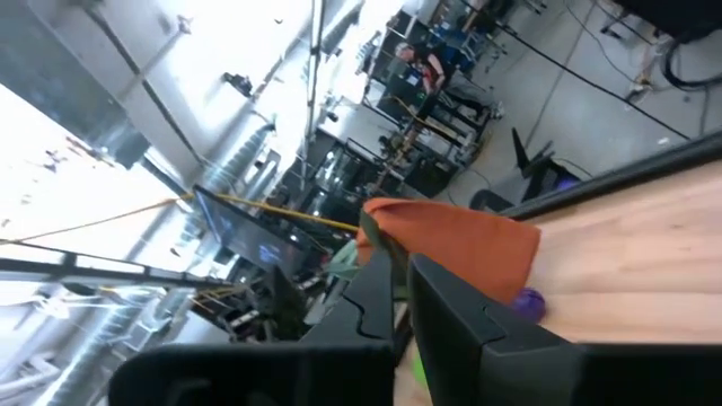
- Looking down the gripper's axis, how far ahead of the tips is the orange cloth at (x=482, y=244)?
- 334 millimetres
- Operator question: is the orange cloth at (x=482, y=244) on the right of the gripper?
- yes
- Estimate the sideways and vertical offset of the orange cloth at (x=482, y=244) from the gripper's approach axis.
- right by 149 millimetres, down by 157 millimetres
